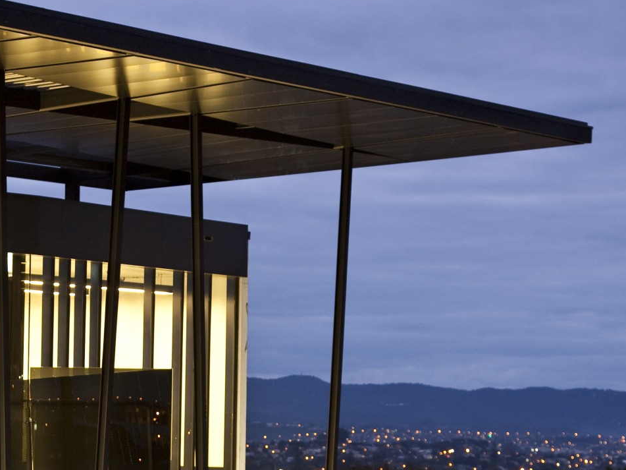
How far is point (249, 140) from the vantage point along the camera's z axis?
54.6 ft

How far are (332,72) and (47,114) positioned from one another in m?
3.75

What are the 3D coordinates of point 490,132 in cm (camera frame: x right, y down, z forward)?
(177, -102, 1501)

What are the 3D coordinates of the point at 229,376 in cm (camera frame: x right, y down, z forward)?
(-112, 190, 1969)

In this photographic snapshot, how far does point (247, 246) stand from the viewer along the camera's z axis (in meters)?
19.8

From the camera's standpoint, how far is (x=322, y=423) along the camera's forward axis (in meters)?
78.1

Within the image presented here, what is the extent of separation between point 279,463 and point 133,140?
58970 mm

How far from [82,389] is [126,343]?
4.22 ft

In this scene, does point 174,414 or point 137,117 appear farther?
point 174,414

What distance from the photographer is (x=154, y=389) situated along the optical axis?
695 inches

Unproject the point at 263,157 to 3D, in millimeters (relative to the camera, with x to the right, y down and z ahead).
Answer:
(-602, -922, 17884)

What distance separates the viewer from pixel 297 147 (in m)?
16.8

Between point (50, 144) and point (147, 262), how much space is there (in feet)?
5.93

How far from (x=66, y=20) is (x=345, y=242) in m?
6.07

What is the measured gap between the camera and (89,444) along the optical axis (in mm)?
16534

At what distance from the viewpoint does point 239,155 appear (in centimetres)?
1763

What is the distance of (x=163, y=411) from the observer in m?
17.8

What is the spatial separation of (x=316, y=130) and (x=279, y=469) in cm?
6133

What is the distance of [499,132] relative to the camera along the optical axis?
1495cm
